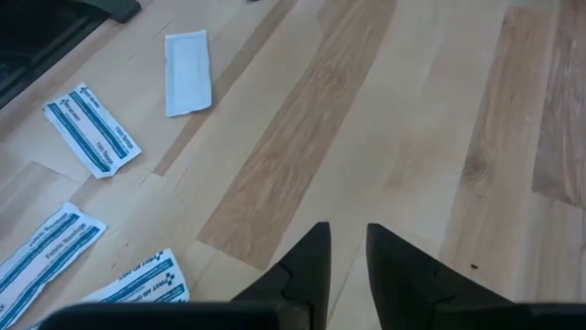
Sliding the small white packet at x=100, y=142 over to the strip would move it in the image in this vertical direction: down.
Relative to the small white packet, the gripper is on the right.
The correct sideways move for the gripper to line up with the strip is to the left.
